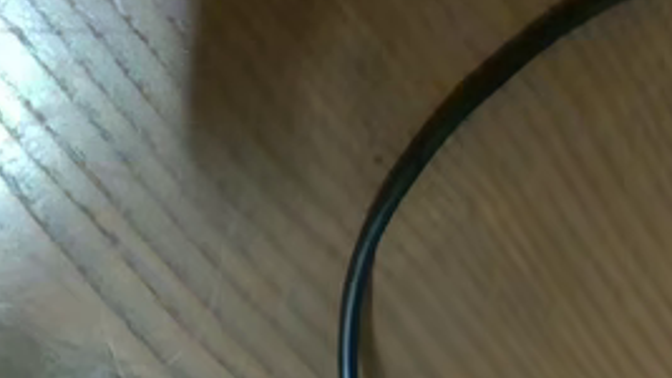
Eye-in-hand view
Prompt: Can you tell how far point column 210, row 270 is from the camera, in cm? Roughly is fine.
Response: Around 18 centimetres.

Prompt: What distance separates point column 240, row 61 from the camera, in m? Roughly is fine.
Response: Somewhere near 0.16 metres.

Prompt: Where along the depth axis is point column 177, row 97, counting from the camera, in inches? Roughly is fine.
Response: Approximately 7 inches.

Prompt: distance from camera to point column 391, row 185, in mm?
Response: Its depth is about 177 millimetres.

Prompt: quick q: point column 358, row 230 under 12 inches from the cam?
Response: Yep.

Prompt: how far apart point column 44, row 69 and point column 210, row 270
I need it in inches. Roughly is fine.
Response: They're about 2 inches apart.

